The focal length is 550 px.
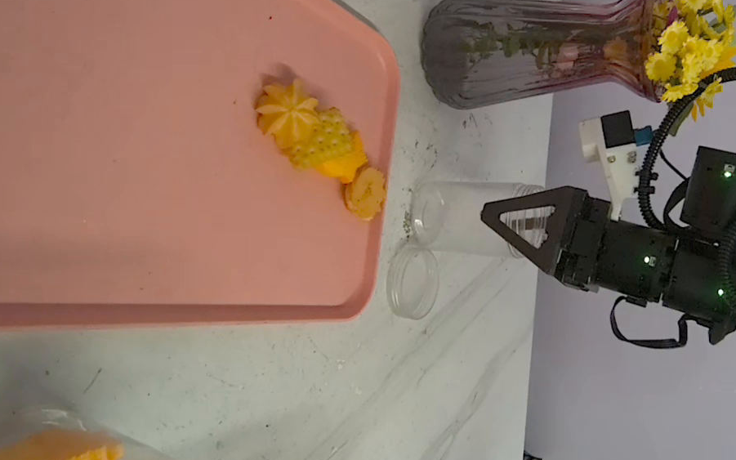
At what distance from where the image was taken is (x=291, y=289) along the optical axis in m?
0.422

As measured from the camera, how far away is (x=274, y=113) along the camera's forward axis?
1.252 feet

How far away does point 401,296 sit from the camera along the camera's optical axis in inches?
20.84

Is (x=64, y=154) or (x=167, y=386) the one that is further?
(x=167, y=386)

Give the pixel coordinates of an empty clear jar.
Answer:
(465,218)

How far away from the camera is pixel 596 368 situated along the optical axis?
80.3cm

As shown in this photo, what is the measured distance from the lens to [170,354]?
35.6 cm

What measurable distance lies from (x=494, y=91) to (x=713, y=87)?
0.638 ft

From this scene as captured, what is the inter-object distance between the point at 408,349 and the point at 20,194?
1.153ft

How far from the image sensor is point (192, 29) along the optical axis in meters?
0.347

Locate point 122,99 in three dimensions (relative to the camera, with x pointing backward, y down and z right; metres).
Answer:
(-0.321, -0.065, -0.125)

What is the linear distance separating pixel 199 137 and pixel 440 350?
0.348 metres

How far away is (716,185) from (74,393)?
0.425 meters

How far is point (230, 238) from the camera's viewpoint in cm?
37.8

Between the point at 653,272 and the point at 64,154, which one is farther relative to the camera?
the point at 653,272

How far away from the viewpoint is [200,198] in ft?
1.180

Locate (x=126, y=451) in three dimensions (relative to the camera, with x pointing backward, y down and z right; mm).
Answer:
(-284, 96, -108)

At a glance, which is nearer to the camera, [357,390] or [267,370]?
[267,370]
